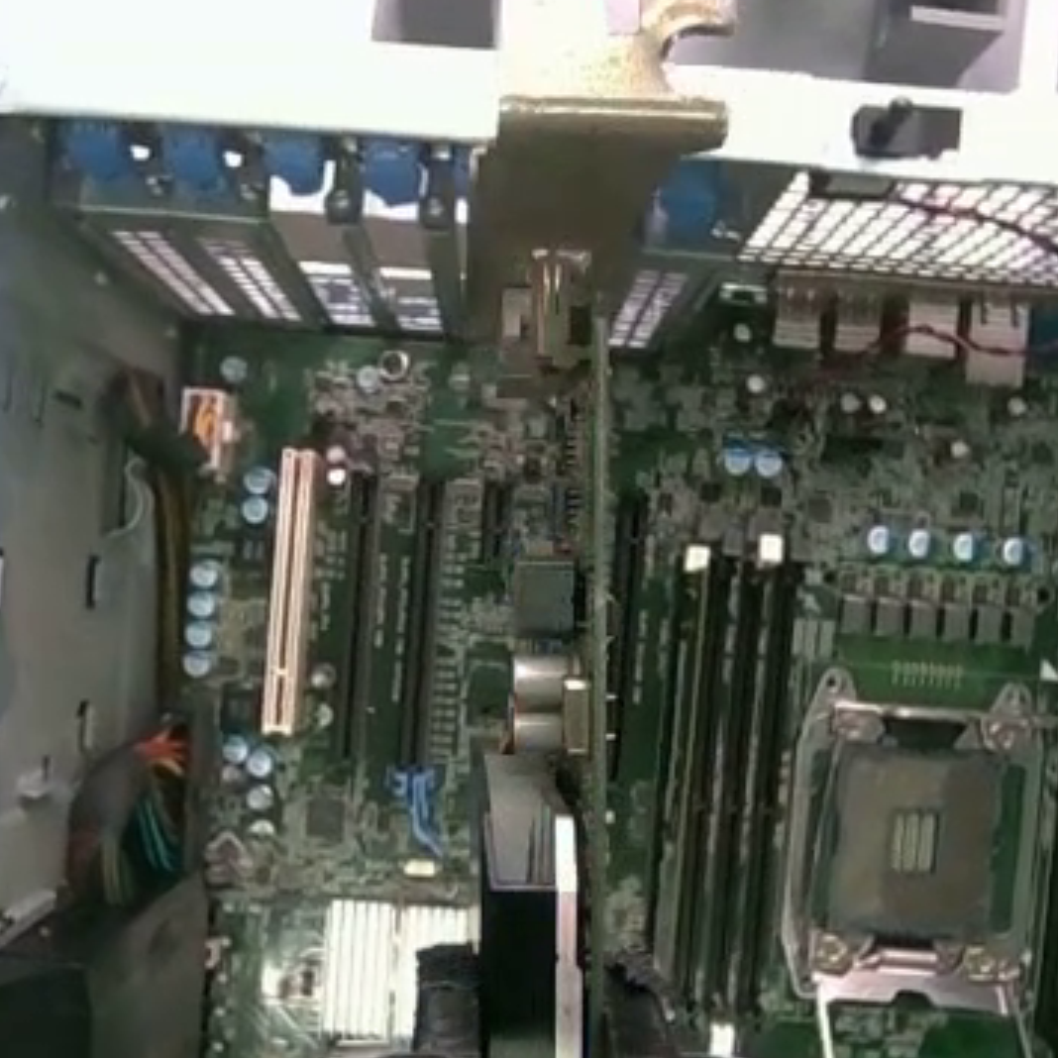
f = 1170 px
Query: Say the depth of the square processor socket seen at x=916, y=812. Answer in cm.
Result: 36.2 cm.
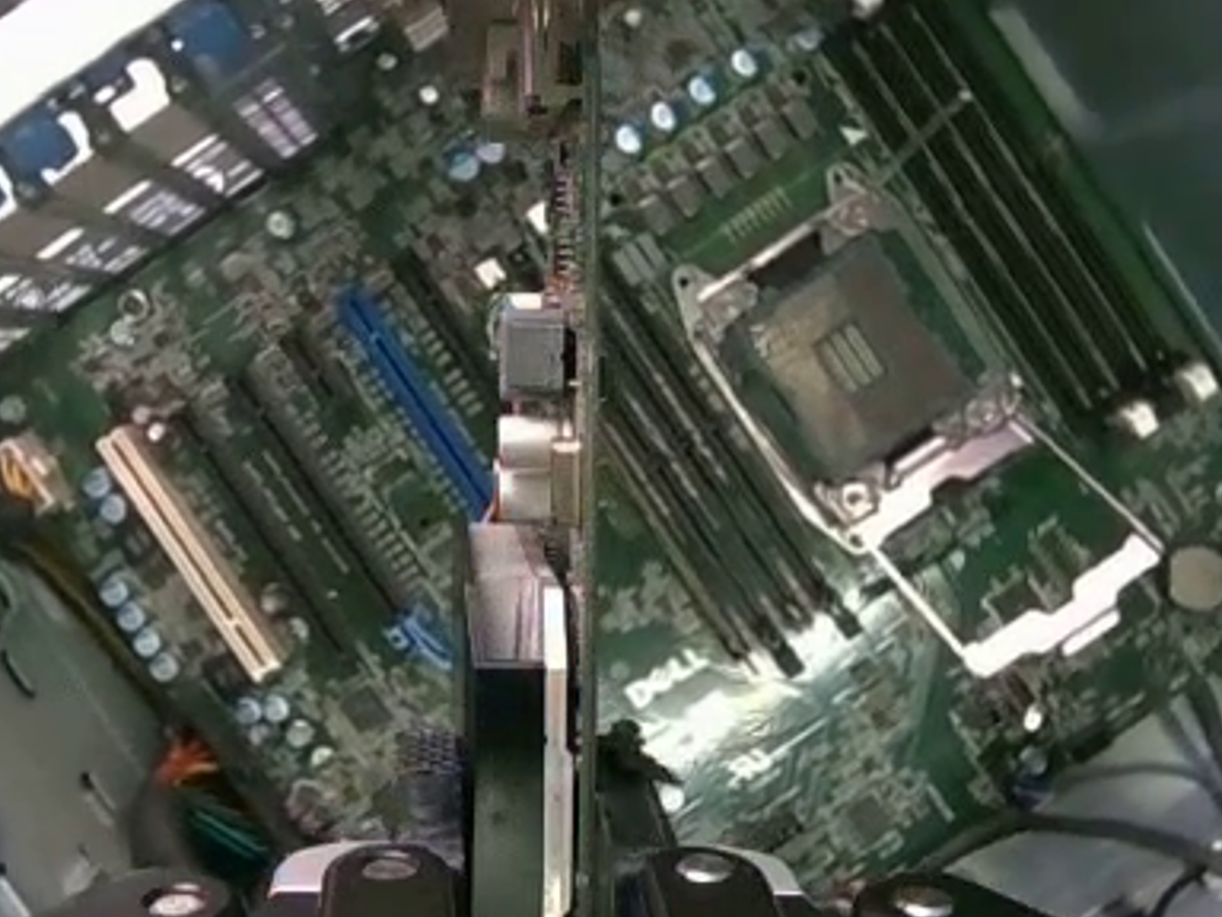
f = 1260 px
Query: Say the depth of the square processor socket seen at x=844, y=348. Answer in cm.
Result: 37.8 cm.
